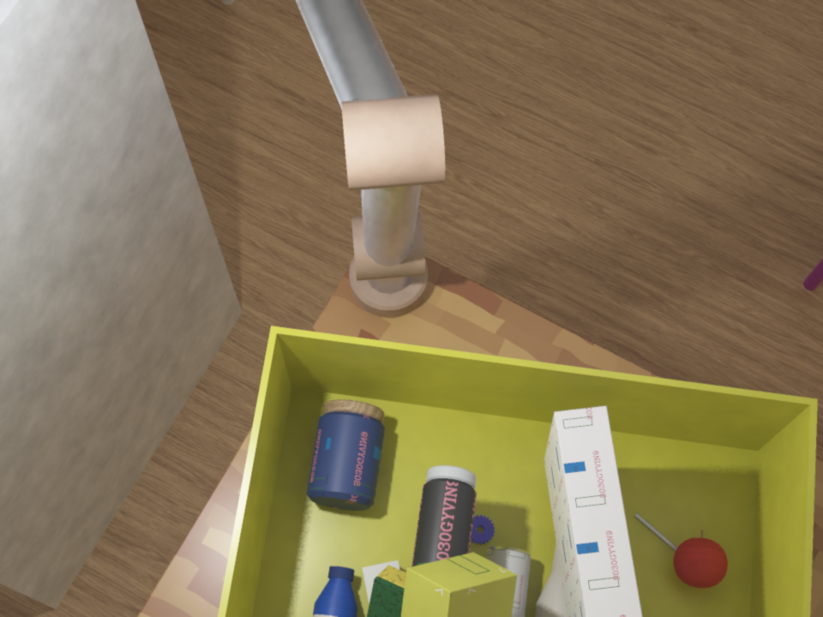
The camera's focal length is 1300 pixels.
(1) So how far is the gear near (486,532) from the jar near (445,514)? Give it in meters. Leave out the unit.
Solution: 0.16
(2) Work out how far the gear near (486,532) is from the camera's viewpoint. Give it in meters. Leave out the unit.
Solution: 1.56
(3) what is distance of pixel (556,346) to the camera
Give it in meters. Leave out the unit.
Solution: 1.66
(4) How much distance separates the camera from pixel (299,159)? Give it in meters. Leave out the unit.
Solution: 2.61
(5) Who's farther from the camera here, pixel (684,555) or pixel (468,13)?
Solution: pixel (468,13)
